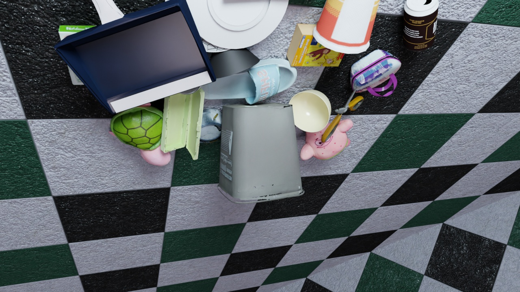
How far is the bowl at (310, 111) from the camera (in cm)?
101.9
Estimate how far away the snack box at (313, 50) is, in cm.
87.1
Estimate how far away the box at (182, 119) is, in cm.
89.1
